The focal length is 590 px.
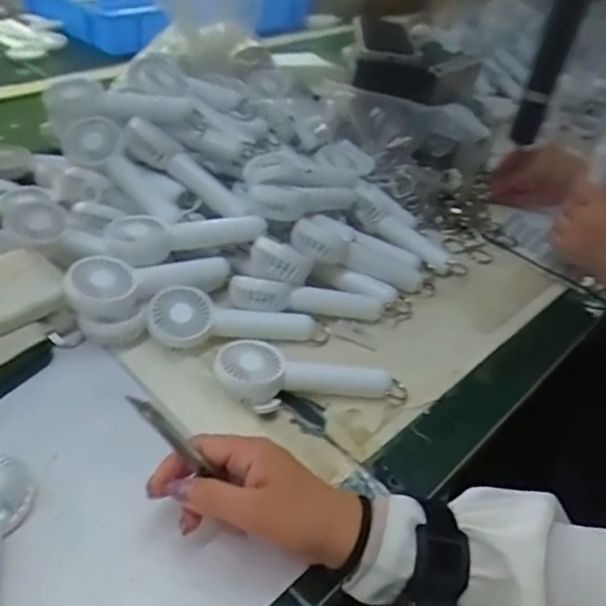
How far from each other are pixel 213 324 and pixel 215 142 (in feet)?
0.704

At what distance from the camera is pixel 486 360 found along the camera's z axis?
559mm

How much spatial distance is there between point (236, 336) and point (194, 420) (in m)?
0.090

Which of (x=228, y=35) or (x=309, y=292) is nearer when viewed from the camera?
(x=309, y=292)

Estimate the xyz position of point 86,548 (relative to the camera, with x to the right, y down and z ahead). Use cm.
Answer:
(-14.5, 16.5, 39.4)

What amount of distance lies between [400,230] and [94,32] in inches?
30.70

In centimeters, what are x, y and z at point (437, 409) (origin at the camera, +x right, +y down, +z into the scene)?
(11.8, 9.3, 51.3)

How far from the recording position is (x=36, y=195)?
25.46 inches

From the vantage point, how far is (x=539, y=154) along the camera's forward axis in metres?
0.740

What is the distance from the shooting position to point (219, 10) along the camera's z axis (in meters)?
0.868

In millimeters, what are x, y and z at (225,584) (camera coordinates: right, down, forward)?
(-51, 185, 385)

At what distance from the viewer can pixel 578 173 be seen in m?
0.744

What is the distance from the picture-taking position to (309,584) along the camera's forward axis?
38.4 centimetres

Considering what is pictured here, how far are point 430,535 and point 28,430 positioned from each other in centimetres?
30.0

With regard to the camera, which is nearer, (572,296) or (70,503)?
(70,503)

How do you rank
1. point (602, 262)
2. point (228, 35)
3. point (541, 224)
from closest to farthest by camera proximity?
point (602, 262) → point (541, 224) → point (228, 35)

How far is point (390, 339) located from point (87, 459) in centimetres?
29.0

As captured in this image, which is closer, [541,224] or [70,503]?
[70,503]

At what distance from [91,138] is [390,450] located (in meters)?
0.414

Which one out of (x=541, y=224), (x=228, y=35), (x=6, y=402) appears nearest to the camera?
(x=6, y=402)

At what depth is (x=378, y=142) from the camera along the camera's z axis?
2.559 ft

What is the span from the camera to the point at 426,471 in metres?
0.464

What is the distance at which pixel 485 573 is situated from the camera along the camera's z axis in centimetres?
35.9
